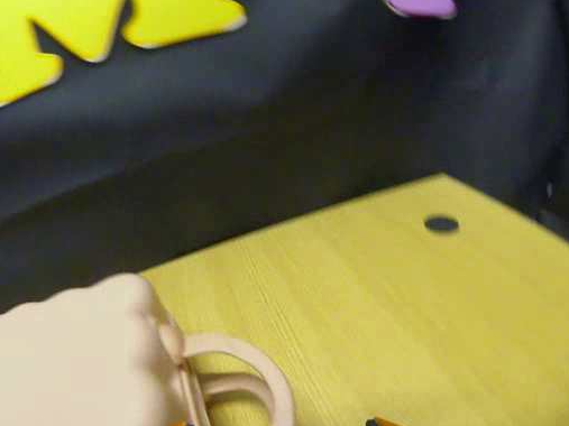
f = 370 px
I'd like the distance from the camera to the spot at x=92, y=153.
The camera is 387 mm from the spot at x=92, y=153.
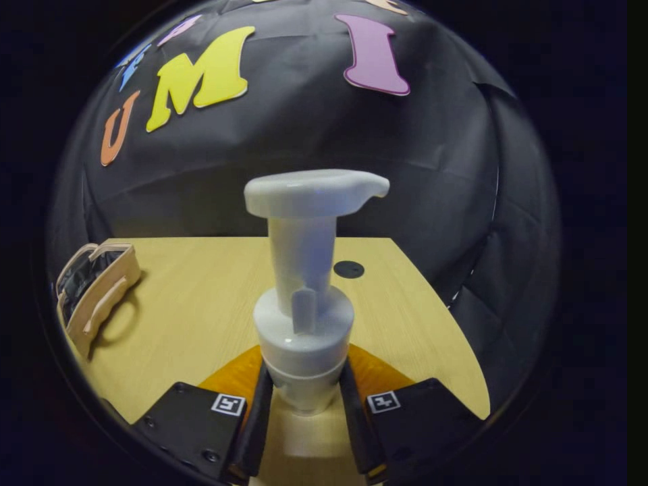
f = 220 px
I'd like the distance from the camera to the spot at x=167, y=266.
The camera is 384 mm from the spot at x=167, y=266.
